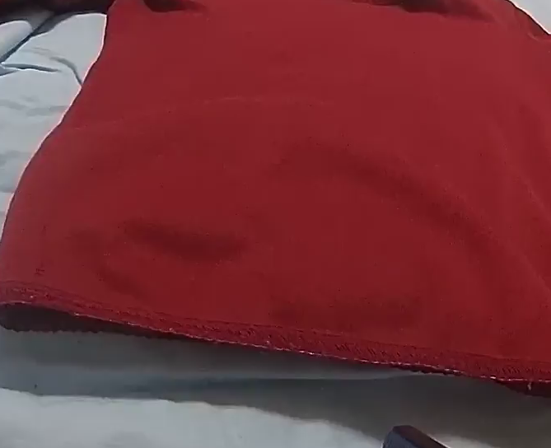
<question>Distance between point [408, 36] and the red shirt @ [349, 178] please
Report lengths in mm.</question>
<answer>251</answer>
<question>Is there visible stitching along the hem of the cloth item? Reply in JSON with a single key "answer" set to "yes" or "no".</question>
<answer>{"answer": "yes"}</answer>
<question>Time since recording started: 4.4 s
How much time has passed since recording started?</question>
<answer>4.4 s have passed since recording started.</answer>
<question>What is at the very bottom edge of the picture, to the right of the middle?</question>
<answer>It is the dark tip of what looks like a gripper finger.</answer>
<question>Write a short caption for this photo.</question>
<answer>A red garment lies spread out on pale, wrinkled fabric.</answer>
